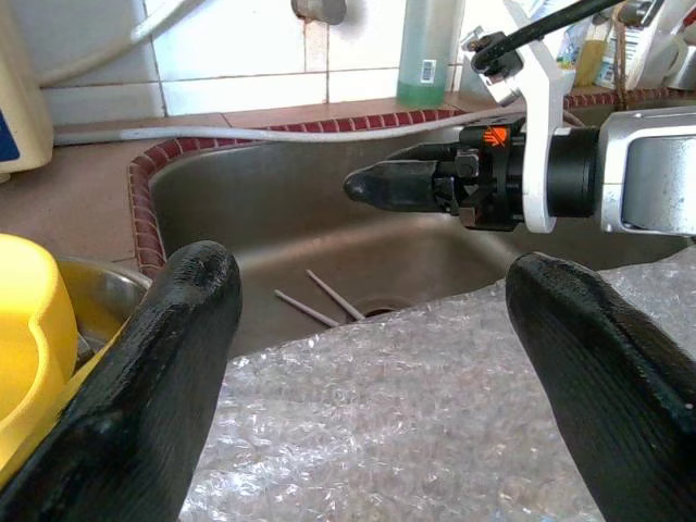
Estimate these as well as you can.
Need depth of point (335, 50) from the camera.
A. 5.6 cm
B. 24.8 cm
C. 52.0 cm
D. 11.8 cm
C
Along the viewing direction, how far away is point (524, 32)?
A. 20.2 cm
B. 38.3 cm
A
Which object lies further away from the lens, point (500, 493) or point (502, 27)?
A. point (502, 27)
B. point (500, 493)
A
